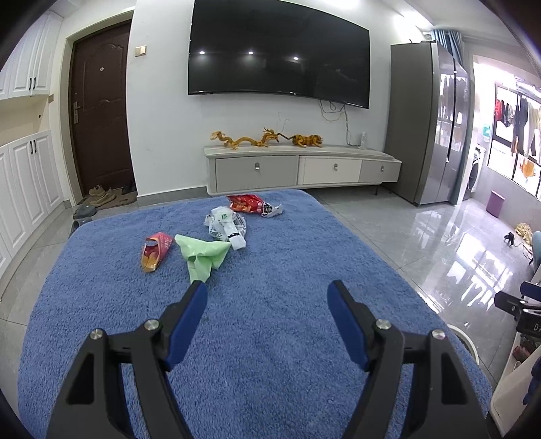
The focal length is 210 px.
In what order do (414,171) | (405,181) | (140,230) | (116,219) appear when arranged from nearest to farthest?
(140,230)
(116,219)
(414,171)
(405,181)

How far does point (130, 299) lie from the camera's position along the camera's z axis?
0.696 ft

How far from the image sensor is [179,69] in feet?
3.413

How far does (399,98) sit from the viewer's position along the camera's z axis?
1.504 m

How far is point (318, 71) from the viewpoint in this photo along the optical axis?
1.270 m

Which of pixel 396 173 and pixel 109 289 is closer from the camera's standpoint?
pixel 109 289

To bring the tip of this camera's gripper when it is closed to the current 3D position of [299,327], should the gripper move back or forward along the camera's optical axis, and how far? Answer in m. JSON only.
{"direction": "forward", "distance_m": 0.069}

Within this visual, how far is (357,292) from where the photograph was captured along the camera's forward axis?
0.782 ft

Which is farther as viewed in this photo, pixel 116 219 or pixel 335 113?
pixel 335 113

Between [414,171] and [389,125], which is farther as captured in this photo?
[389,125]

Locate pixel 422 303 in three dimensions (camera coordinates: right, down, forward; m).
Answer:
(0.211, 0.104, 0.211)

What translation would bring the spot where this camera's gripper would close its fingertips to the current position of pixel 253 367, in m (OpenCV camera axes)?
(-0.013, 0.095, 0.030)

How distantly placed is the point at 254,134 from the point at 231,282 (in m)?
1.451

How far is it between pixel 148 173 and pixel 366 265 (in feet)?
5.235

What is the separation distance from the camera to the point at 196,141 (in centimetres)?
137.0

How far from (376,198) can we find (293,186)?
0.882 meters

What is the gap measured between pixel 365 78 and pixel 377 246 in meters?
1.513

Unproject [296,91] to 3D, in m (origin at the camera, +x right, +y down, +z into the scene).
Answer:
(0.219, -1.036, 1.329)

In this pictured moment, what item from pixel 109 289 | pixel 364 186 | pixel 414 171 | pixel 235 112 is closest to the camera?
pixel 109 289

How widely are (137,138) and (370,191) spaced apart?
2.127 meters

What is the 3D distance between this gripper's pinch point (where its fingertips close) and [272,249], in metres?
0.183

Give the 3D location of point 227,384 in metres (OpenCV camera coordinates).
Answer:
(-0.036, 0.140, 0.143)

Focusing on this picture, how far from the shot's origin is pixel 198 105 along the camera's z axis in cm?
123.7

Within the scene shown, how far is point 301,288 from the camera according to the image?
248 mm

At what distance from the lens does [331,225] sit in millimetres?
378

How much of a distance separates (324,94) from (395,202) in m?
1.190

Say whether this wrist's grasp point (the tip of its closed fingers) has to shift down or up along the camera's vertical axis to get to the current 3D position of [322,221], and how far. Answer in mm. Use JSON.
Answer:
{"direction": "up", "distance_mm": 46}
